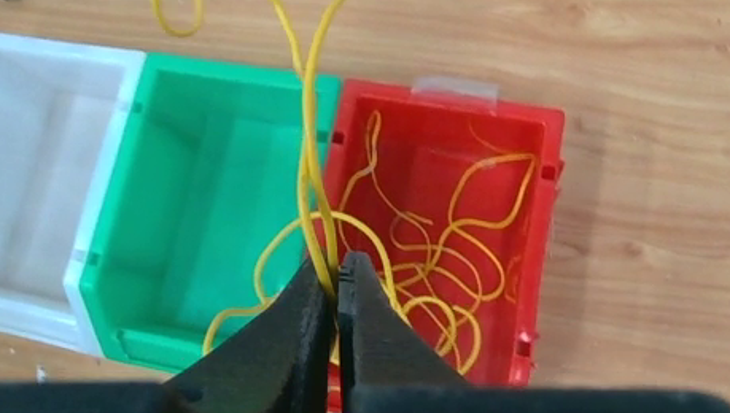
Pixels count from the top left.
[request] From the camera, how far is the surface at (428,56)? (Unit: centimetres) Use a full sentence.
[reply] Measured from the camera, the surface at (428,56) is 45.2 centimetres away.
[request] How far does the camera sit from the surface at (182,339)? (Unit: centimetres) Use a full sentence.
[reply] The distance from the camera to the surface at (182,339) is 40.3 centimetres.
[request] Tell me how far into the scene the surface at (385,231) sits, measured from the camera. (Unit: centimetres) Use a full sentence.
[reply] Relative to the camera, the surface at (385,231) sits at a depth of 42.8 centimetres.
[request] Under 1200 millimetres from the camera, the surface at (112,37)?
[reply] yes
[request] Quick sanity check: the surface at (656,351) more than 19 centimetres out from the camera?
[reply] yes
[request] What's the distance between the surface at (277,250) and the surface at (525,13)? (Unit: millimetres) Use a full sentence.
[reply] Going straight from the surface at (277,250) to the surface at (525,13) covers 225 millimetres.
